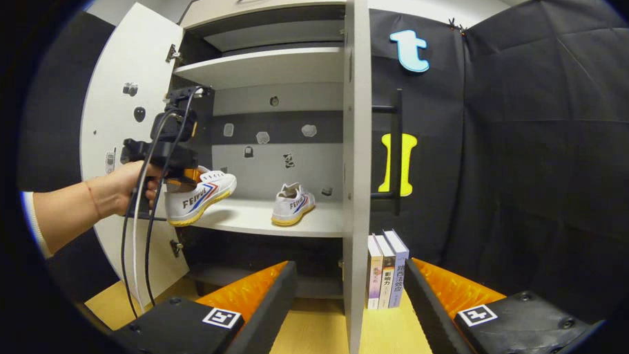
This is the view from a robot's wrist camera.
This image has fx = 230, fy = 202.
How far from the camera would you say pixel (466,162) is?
Close to 90.3 cm.

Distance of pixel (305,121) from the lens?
Looks like 71.8 cm.

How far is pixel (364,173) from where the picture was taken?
Approximately 18.8 cm.

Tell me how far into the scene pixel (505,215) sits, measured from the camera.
Approximately 64.6 cm.

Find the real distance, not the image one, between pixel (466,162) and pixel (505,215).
They're about 37.6 cm apart.

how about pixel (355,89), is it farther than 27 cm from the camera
no

